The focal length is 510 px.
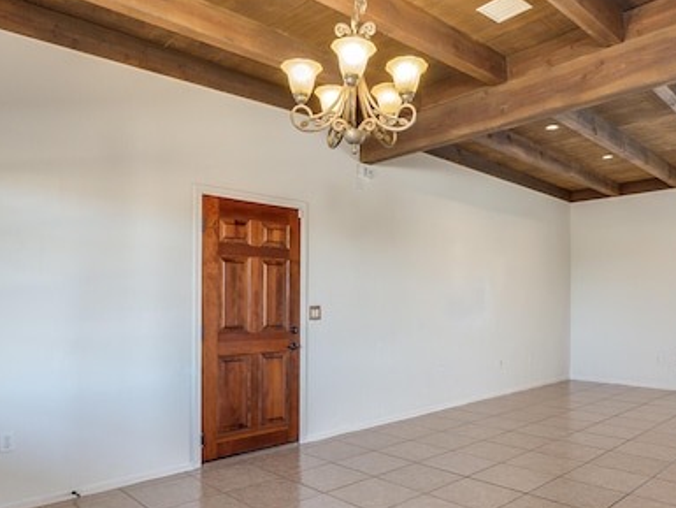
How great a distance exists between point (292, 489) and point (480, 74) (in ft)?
10.5

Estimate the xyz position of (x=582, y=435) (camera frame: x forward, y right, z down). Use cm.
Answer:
(461, 234, 174)

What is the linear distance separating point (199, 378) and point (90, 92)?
7.01 feet

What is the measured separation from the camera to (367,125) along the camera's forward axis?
2.82m

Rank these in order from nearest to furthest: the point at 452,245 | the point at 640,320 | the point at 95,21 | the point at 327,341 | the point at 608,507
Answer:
the point at 608,507, the point at 95,21, the point at 327,341, the point at 452,245, the point at 640,320

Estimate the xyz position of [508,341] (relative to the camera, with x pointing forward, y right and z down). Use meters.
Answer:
(6.79, 2.35, 1.22)

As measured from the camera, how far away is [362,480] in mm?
3501

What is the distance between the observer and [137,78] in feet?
12.4

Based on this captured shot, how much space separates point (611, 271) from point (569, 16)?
572cm

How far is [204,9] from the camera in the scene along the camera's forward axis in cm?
320

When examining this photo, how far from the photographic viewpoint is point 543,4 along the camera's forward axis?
3176 mm

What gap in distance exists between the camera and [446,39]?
345 cm

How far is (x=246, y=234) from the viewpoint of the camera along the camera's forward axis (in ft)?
14.0

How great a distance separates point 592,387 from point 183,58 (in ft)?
22.0

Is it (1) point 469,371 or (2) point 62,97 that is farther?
(1) point 469,371

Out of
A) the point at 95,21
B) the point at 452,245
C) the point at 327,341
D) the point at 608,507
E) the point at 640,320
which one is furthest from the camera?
the point at 640,320

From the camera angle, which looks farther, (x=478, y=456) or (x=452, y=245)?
(x=452, y=245)

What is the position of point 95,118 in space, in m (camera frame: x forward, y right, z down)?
(3.58, -1.62, -0.89)

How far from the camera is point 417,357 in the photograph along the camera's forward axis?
553 cm

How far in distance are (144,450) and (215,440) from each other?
1.79 ft

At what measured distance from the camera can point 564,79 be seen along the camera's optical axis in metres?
3.58

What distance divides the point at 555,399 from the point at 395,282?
2.84m

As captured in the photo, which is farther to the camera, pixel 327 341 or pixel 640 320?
pixel 640 320
